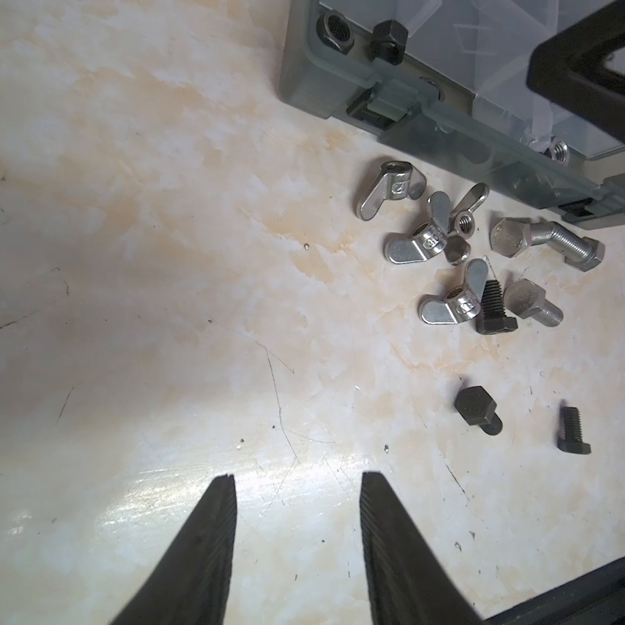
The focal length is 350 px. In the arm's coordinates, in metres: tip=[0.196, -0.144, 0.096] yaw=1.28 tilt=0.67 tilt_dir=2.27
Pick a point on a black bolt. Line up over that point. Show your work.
Black bolt: pixel (492, 322)
Spot straight below the gripper: (224, 425)
Error right in the image ≈ 0.177 m
Error up in the image ≈ 0.048 m
Image right, in the arm's axes = (cos(yaw), sin(yaw)) = (cos(1.28), sin(1.28)) = (0.287, 0.958)
Image up, in the arm's axes = (-sin(yaw), cos(yaw)) = (-0.958, 0.287)
Move = error right × image right + error up × image up = 0.177 × (0.287, 0.958) + 0.048 × (-0.958, 0.287) = (0.005, 0.183) m
Goal = tip + move = (0.196, -0.144) + (0.005, 0.183) = (0.201, 0.039) m
Length of the move = √(0.005² + 0.183²) = 0.183 m
Already lined up (within 0.02 m)? 0.183 ≥ 0.02, so no
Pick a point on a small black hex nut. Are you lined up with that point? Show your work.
Small black hex nut: pixel (388, 44)
Spot straight below the gripper: (224, 425)
Error right in the image ≈ 0.089 m
Error up in the image ≈ 0.196 m
Image right, in the arm's axes = (cos(yaw), sin(yaw)) = (cos(1.28), sin(1.28)) = (0.287, 0.958)
Image up, in the arm's axes = (-sin(yaw), cos(yaw)) = (-0.958, 0.287)
Move = error right × image right + error up × image up = 0.089 × (0.287, 0.958) + 0.196 × (-0.958, 0.287) = (-0.162, 0.142) m
Goal = tip + move = (0.196, -0.144) + (-0.162, 0.142) = (0.034, -0.002) m
Length of the move = √((-0.162)² + 0.142²) = 0.215 m
Lined up (within 0.02 m)? 0.215 ≥ 0.02, so no
